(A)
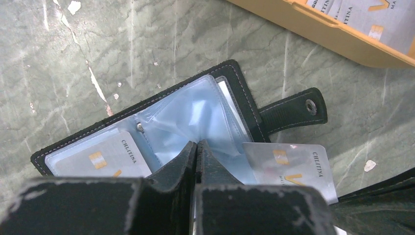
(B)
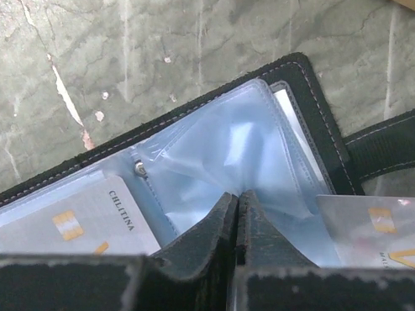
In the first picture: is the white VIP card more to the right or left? Right
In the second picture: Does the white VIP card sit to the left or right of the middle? Right
